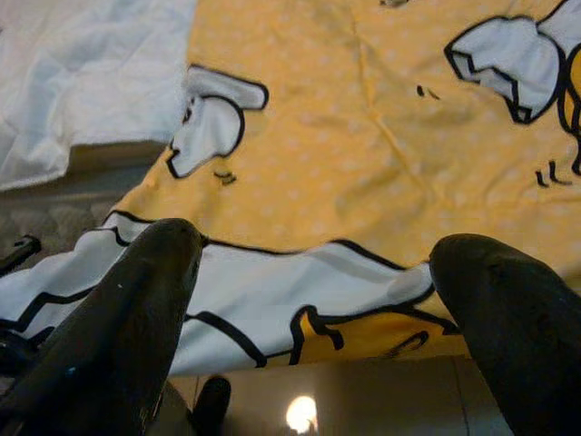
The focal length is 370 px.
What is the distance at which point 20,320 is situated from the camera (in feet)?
0.69

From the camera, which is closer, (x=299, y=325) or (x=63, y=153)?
(x=299, y=325)

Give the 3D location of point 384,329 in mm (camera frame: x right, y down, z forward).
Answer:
(59, 69, 227)

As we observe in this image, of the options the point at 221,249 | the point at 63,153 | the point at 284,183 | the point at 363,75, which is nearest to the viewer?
the point at 221,249

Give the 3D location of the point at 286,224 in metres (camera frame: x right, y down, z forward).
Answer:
(-0.002, 0.007, 0.297)

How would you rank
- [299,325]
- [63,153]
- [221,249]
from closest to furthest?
[299,325]
[221,249]
[63,153]

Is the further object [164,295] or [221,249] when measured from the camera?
[221,249]

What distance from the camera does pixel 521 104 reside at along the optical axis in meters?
0.33

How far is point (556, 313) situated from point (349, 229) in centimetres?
21.1

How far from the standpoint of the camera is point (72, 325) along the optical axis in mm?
61

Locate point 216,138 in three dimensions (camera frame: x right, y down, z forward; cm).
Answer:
(-7.2, -7.7, 36.7)

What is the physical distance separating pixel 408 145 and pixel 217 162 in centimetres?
17.4

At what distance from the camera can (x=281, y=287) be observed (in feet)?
0.77

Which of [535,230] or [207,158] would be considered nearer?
[535,230]

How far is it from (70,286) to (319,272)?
0.512 feet

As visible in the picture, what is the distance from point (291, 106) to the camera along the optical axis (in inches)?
14.36

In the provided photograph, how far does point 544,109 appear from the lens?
328 mm

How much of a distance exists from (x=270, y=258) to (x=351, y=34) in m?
0.27

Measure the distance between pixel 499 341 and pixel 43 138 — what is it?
0.57m

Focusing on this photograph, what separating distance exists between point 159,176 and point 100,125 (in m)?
0.16

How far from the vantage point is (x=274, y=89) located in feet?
1.25

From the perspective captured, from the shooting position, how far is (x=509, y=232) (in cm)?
28.8

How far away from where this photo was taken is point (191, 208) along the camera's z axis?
1.047 feet
